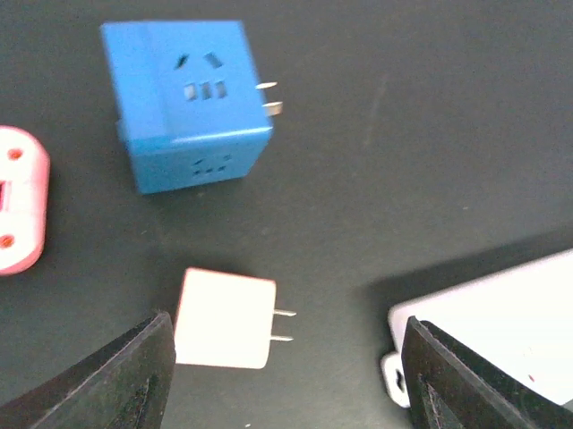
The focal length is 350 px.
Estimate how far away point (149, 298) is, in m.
0.17
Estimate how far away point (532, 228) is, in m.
0.27
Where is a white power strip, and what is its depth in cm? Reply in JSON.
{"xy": [510, 315], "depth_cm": 21.0}
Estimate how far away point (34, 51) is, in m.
0.18
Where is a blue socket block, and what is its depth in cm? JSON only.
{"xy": [195, 125], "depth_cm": 14.1}
